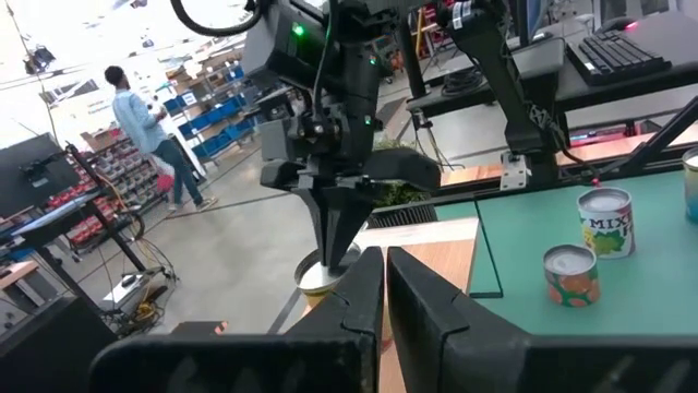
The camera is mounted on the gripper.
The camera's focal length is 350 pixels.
Estimate depth: the tin can at 602,202. Use cm. Reply in plain English. Looking through the camera, the tin can at 602,202 is about 50.0 cm away.
Measure the tin can at 602,202 for me, longest side. Use cm. Reply in plain English. The true length of the tin can at 602,202, not its pixel size, is 10.1 cm.
